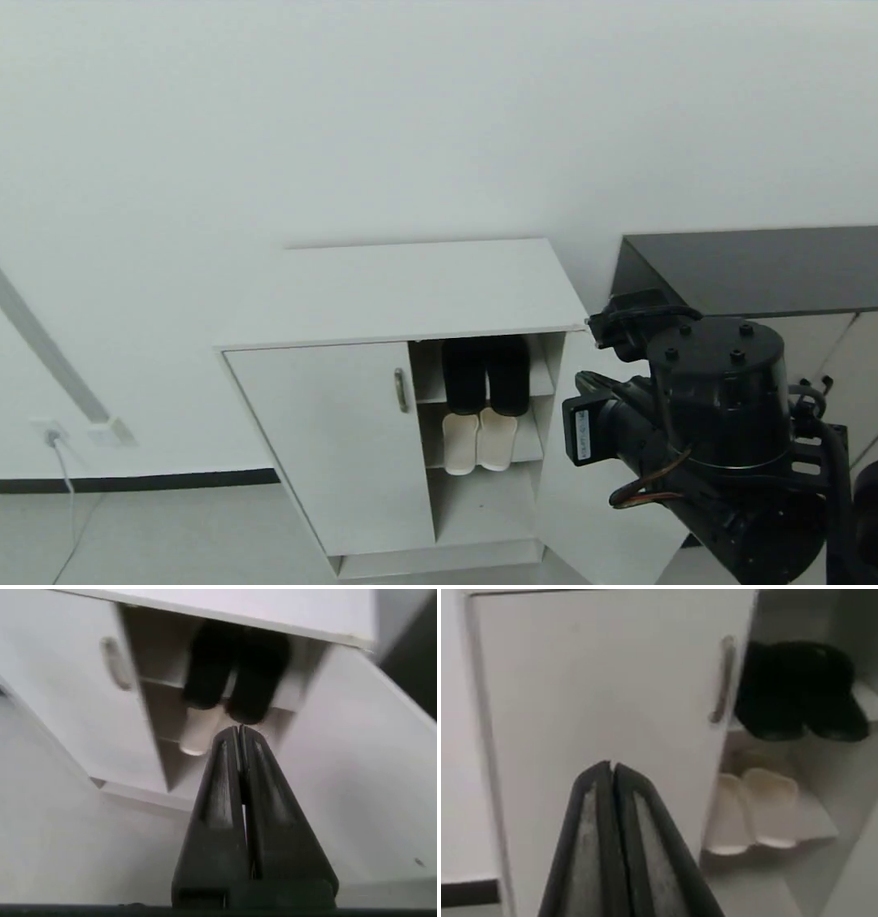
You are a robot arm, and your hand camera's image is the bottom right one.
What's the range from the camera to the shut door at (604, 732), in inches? 21.3
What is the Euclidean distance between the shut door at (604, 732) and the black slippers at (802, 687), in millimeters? 307
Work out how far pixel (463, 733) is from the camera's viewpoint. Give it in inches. 32.1
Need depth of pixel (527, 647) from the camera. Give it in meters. 0.464
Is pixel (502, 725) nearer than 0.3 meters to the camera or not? No
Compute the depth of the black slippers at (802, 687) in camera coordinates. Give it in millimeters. 735
